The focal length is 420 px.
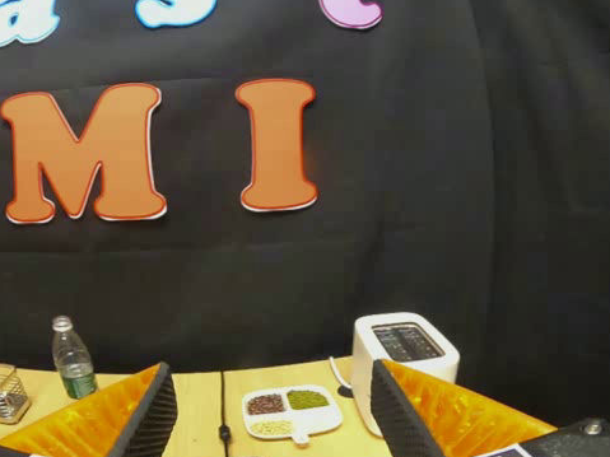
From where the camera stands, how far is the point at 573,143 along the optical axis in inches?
29.17

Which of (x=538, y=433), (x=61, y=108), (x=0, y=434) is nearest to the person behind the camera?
(x=538, y=433)

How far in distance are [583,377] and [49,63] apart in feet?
4.662

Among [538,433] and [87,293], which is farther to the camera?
[87,293]

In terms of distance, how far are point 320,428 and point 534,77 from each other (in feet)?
3.085

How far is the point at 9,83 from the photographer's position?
2.183 ft

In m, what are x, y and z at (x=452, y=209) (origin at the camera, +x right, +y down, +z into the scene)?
(0.346, -0.044, 0.911)

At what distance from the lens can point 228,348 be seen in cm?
84.3

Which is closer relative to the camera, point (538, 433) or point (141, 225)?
point (538, 433)

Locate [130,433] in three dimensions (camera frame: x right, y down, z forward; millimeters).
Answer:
(-48, 69, 97)

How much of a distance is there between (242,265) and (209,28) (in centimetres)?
58.0

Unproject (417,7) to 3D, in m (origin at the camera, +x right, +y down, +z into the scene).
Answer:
(0.302, -0.626, 0.869)

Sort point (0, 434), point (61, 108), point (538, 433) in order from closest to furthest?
point (538, 433) < point (0, 434) < point (61, 108)

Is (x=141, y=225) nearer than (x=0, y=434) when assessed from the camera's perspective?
No

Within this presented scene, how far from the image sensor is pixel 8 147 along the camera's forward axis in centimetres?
68.3

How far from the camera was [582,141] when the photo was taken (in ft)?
2.364

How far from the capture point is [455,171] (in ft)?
2.998

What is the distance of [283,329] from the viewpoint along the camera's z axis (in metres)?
0.865

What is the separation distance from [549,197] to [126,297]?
953 mm

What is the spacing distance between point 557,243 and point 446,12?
2.333 ft

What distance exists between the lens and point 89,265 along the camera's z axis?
0.757 m

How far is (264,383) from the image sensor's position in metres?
0.737

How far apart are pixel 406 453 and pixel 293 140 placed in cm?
77.5
